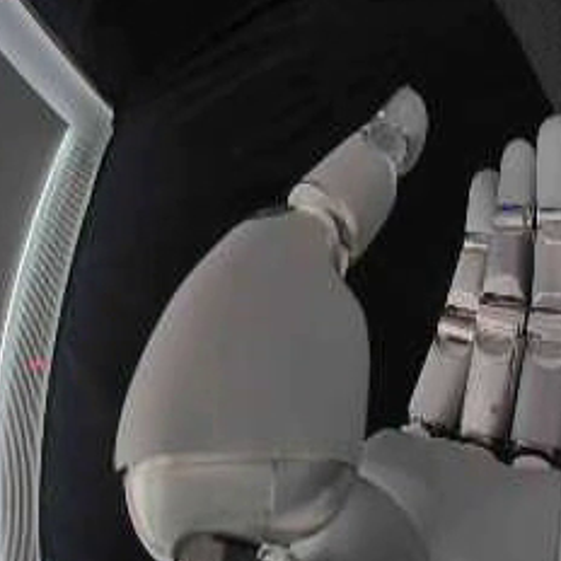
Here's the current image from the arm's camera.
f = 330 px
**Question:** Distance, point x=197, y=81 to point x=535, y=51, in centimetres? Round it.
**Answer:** 136 centimetres

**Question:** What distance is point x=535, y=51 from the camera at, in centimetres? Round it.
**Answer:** 25 centimetres

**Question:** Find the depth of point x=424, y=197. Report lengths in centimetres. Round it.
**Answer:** 60 centimetres

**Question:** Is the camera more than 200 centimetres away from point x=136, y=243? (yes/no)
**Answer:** No

